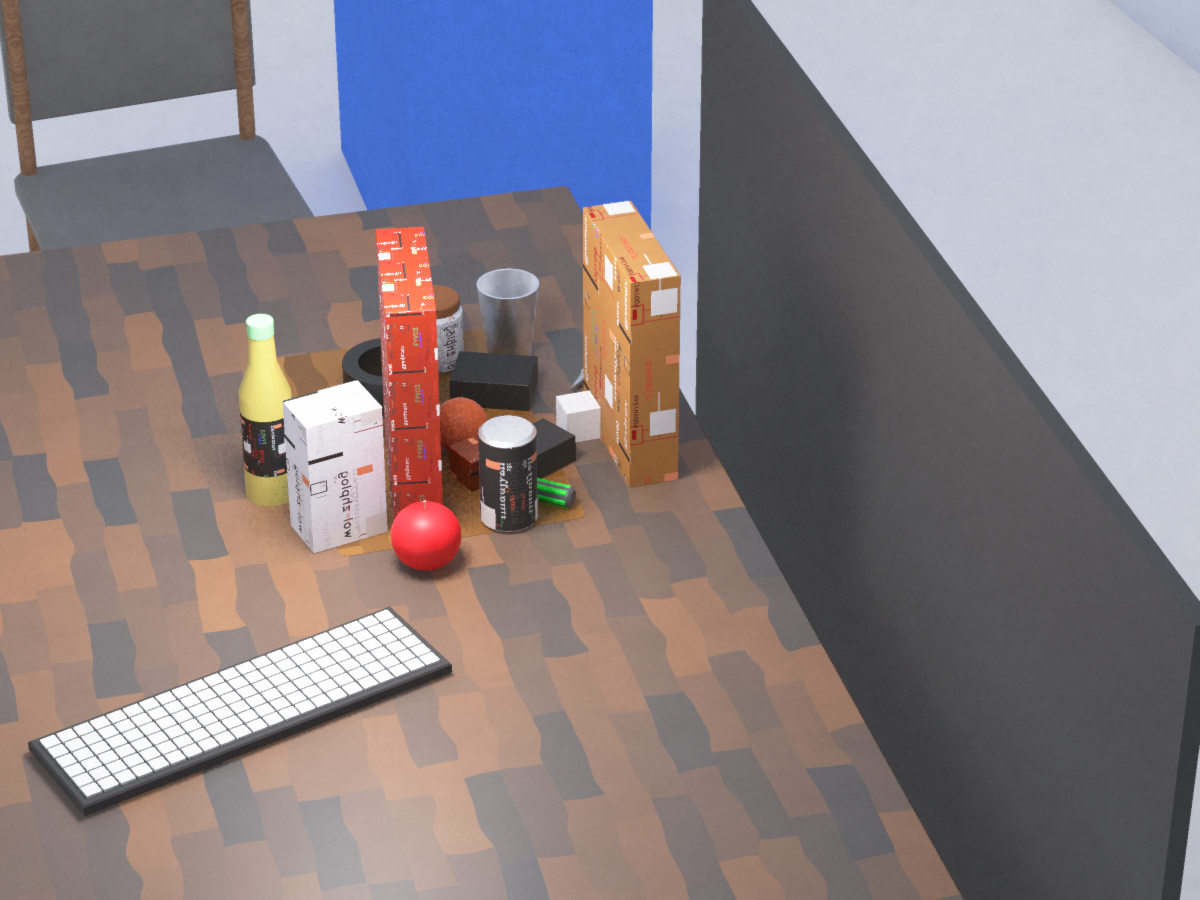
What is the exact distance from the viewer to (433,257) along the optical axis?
13.429 feet

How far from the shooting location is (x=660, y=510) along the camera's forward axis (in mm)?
3578

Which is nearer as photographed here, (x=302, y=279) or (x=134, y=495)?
(x=134, y=495)

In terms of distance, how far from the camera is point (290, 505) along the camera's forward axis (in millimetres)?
3533

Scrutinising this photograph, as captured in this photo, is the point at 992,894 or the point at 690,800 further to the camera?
the point at 992,894

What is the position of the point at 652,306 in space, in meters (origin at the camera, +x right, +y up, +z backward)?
(0.059, 0.162, -3.496)

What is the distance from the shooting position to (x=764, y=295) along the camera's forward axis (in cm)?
409.1

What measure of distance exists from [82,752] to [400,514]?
1.589 ft

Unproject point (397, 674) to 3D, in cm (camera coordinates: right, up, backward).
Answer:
(-21.5, -23.8, -328.0)

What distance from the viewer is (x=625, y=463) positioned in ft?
11.873

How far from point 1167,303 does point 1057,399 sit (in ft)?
1.389

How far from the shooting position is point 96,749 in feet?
10.406

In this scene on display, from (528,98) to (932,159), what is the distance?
3.594ft

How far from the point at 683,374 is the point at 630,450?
1957 mm

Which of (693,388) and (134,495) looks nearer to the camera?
(134,495)

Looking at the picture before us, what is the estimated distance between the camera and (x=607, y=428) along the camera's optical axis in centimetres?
367.5

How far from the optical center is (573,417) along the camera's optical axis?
12.085 ft
